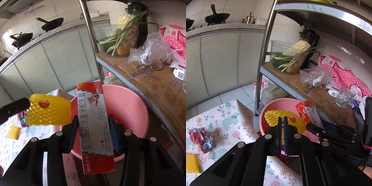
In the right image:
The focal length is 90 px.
Q: what depth is the spot at pixel x=319, y=95 at
A: The camera is 37.4 cm from the spot at pixel x=319, y=95.
Q: what depth is the ointment box at x=306, y=113 at
A: The camera is 18.6 cm from the ointment box at x=306, y=113.
Q: what depth is the floral tablecloth at x=229, y=121 at
A: The camera is 22.5 cm from the floral tablecloth at x=229, y=121.
Q: what depth is the spot at pixel x=355, y=86 at
A: The camera is 39.5 cm from the spot at pixel x=355, y=86.
Q: what depth is the metal shelf at x=319, y=97 at
A: The camera is 36.0 cm from the metal shelf at x=319, y=97.
Q: what depth is the spot at pixel x=300, y=115 at
A: The camera is 19.6 cm from the spot at pixel x=300, y=115.
Q: distance camera the spot at pixel x=343, y=148
A: Maybe 8.1 cm.
Q: Quick one: depth of the spot at pixel x=243, y=152?
A: Maybe 5.5 cm.
